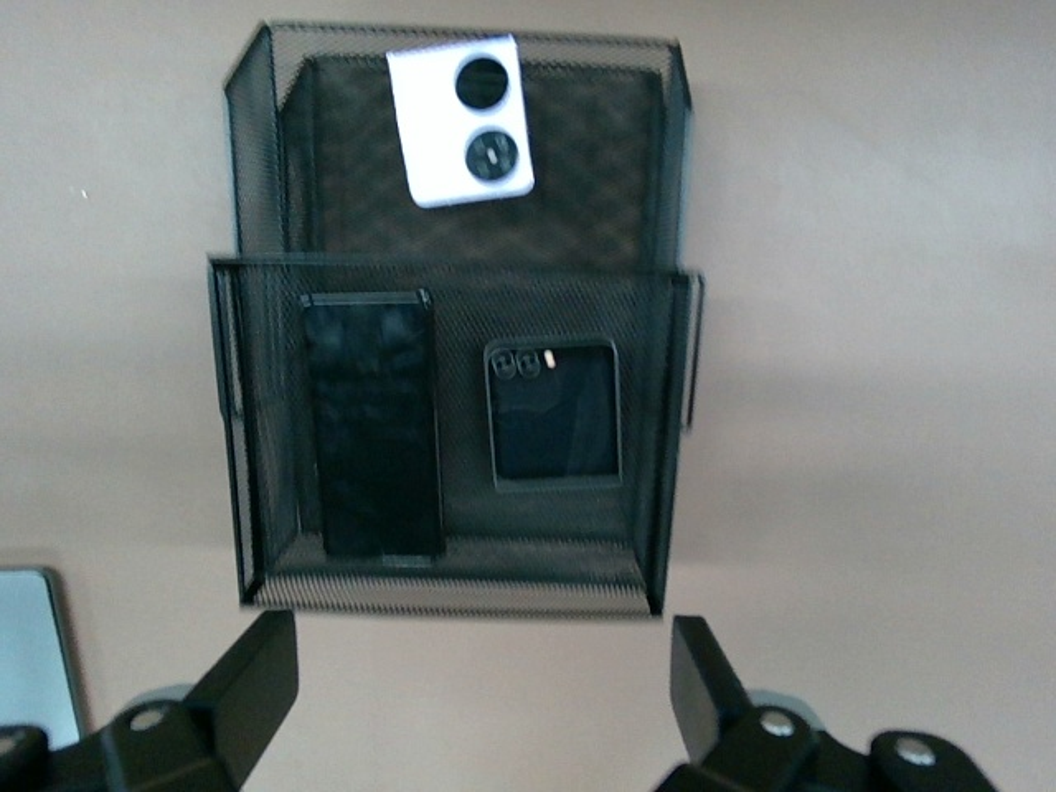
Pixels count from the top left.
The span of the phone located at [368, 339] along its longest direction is 15.4 cm.
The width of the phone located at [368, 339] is 6.8 cm.
